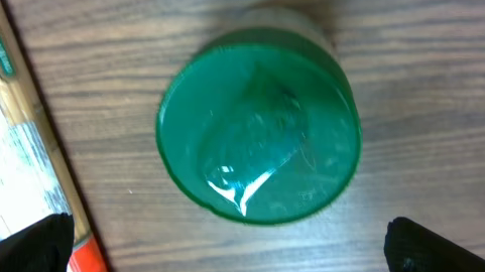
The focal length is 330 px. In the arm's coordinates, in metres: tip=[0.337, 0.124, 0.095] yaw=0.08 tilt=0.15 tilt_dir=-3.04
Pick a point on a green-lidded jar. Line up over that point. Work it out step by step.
Green-lidded jar: pixel (259, 130)
Where the gripper would land: (238, 194)
Offset right in the image ~ 0.006 m
Offset up in the image ~ 0.024 m
Image right, in the arm's axes = (cos(yaw), sin(yaw)) = (cos(0.08), sin(0.08)) = (0.997, 0.080)
Image up, in the arm's axes = (-sin(yaw), cos(yaw)) = (-0.080, 0.997)
Move = offset right * image right + offset up * image up = 0.006 * (0.997, 0.080) + 0.024 * (-0.080, 0.997) = (0.004, 0.024) m
Goal = tip + move = (0.337, 0.124) + (0.004, 0.024) = (0.341, 0.148) m
Distance to move = sqrt(0.004**2 + 0.024**2) = 0.024 m
Lined up to begin with (within 0.02 m)? 0.024 >= 0.02, so no
